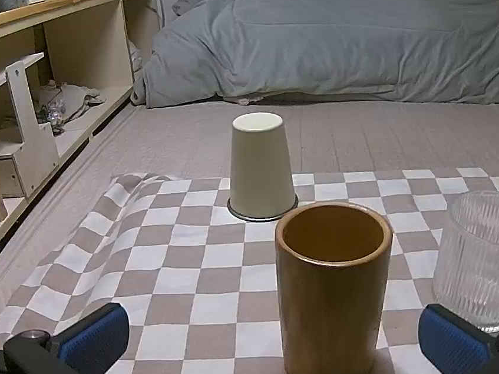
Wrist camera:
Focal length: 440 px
Give me the depth of the cream cup at pixel [260, 167]. Answer in inches. Round it.
Answer:
About 19 inches
Give me the depth of the checkered cloth. Answer in inches. Round it.
Answer:
About 18 inches
Give me the depth of the grey duvet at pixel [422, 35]. Answer in inches. Round it.
Answer:
About 42 inches
Give me the depth of the upright brown wooden cup at pixel [332, 294]. Answer in inches. Round it.
Answer:
About 10 inches
How long is it, the cream cup at pixel [260, 167]? Answer in inches. Round it.
Answer:
About 5 inches
How wide is the cream cup at pixel [260, 167], so I know how far to open the claw? Answer in inches. Round it.
Answer:
About 3 inches
